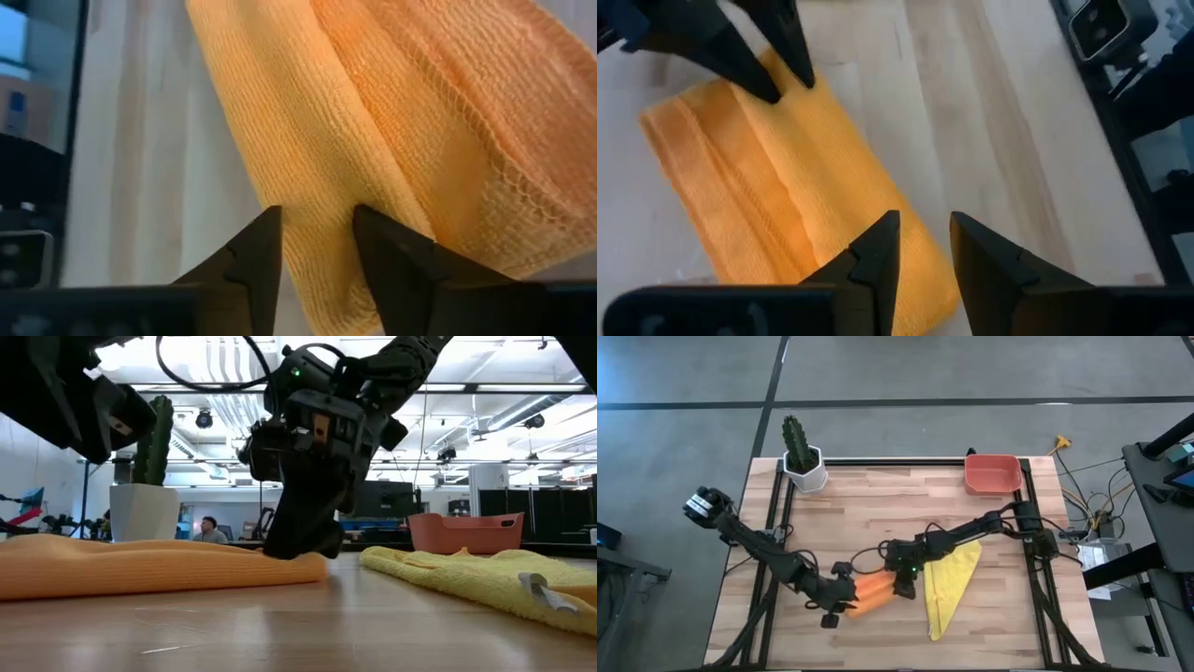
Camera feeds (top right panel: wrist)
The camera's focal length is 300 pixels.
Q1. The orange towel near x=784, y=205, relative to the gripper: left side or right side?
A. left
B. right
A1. A. left

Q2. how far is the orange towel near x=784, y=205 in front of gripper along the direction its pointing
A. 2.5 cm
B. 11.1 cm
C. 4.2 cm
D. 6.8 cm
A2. D. 6.8 cm

